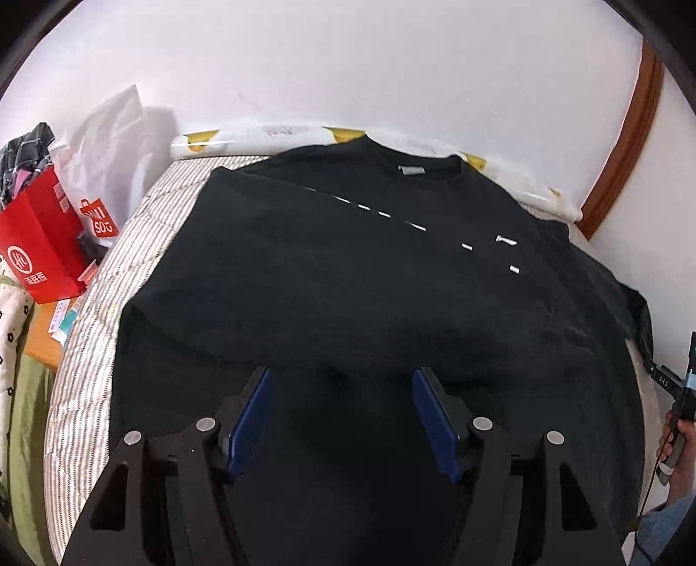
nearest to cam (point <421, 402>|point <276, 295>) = point <421, 402>
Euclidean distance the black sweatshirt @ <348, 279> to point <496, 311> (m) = 0.135
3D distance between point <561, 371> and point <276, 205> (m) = 0.319
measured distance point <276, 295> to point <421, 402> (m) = 0.128
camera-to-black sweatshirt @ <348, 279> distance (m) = 0.206
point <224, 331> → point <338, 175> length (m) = 0.243
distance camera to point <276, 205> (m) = 0.253
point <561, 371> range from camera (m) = 0.177
